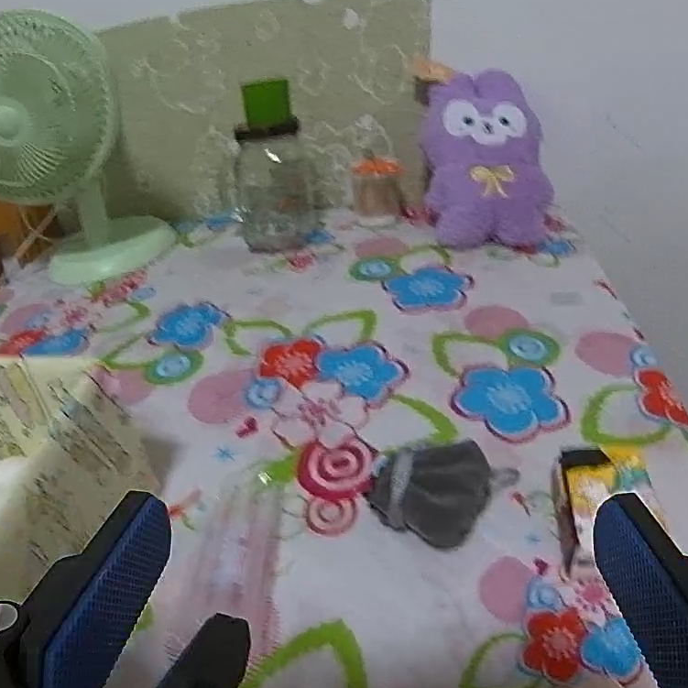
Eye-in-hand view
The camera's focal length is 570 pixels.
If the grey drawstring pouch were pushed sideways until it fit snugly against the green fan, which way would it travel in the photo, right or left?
left
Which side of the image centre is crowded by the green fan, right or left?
left
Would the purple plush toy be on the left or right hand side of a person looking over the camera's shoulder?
right
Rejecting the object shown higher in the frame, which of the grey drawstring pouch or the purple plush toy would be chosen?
the grey drawstring pouch
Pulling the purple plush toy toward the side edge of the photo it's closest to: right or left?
right
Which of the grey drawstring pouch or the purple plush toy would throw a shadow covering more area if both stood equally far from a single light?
the purple plush toy
